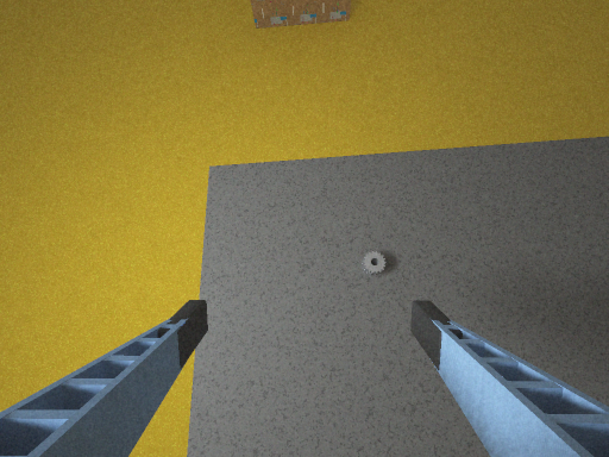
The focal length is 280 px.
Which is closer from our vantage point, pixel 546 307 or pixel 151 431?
pixel 546 307

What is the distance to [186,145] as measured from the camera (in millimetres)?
1312

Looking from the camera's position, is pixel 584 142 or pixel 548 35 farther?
pixel 548 35

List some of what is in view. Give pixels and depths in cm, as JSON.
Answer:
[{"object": "gear", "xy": [375, 261], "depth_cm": 33.6}]

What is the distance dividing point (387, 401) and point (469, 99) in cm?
147.3

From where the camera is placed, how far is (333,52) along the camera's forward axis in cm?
148.5

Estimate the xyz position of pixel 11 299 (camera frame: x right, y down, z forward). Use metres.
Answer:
(-1.121, 0.271, 1.088)

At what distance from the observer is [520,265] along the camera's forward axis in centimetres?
33.4

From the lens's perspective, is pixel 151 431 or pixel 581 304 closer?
pixel 581 304

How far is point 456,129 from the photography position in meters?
1.276

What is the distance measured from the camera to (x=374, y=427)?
0.929 ft

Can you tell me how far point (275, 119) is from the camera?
1.343 m

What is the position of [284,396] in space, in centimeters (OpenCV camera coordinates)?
(-2.0, 17.6, 29.7)

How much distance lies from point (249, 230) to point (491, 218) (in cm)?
30.7

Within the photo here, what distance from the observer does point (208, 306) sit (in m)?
0.334

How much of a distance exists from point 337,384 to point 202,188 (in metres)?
1.093

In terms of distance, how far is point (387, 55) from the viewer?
4.793 ft

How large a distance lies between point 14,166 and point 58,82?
516mm
